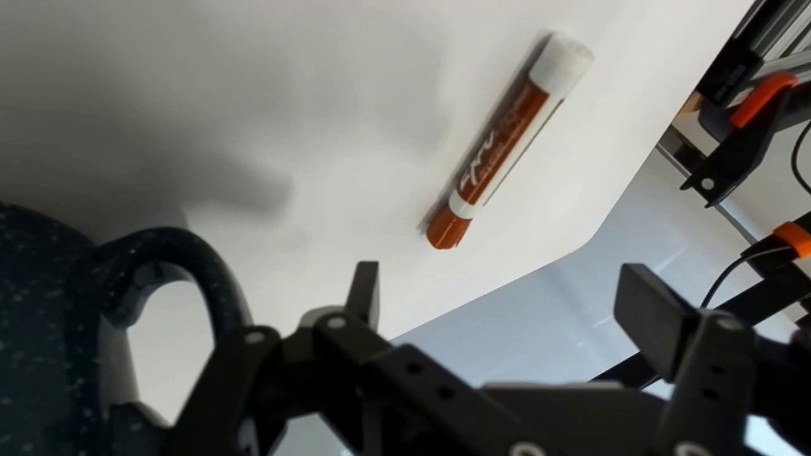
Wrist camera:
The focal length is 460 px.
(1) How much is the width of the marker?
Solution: I'd estimate 1.7 cm.
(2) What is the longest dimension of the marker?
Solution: around 11.7 cm
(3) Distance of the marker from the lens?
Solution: 20.3 cm from the camera.
